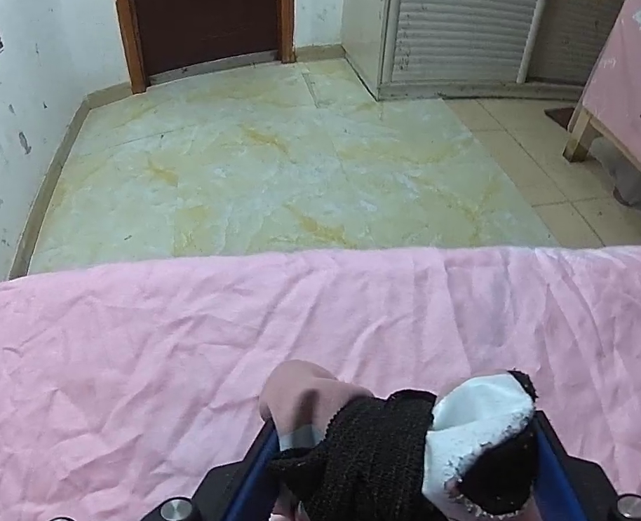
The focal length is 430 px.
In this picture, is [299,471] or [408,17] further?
[408,17]

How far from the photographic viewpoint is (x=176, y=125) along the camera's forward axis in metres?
1.810

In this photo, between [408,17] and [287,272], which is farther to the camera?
[408,17]

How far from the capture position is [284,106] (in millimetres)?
1855

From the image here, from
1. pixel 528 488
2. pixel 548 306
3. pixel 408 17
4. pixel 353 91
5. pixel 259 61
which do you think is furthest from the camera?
pixel 259 61

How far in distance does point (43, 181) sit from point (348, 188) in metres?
1.258

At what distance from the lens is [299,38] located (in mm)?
2181

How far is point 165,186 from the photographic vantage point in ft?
4.957

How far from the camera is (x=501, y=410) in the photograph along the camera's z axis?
0.096 metres

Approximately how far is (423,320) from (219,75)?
2.312m

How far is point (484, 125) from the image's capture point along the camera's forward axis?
174.3 centimetres

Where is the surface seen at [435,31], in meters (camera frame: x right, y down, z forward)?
(0.446, -1.019, 1.649)

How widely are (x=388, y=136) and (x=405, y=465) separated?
1.681 meters

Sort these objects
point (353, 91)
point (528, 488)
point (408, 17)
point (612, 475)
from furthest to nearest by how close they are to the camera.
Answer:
1. point (353, 91)
2. point (408, 17)
3. point (612, 475)
4. point (528, 488)

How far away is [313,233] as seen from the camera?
130.3 centimetres

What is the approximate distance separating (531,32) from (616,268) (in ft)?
6.620

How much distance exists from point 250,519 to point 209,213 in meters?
1.372

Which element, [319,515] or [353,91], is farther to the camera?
[353,91]

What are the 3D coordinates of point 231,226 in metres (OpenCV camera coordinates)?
(-0.282, -0.111, 1.346)

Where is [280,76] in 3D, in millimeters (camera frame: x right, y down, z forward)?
(-236, -955, 2094)

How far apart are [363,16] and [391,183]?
0.949 meters

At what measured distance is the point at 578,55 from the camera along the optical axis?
6.017 feet

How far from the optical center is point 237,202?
142.1 cm
